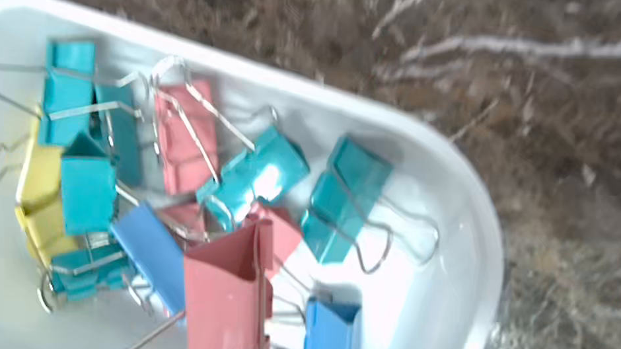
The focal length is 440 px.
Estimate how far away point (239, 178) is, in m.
0.21
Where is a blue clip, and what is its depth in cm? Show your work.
Pixel: (268, 168)
Edge pixels: (214, 216), (295, 145)
Size in pixels = √((295 - 214)² + (216 - 145)²) = 108 px
True size ≈ 5.0 cm
Distance = focal length × true size / size in pixels = 440 × 5.0 / 108 = 20.4 cm
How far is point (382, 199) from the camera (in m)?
0.21
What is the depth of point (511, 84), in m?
0.20
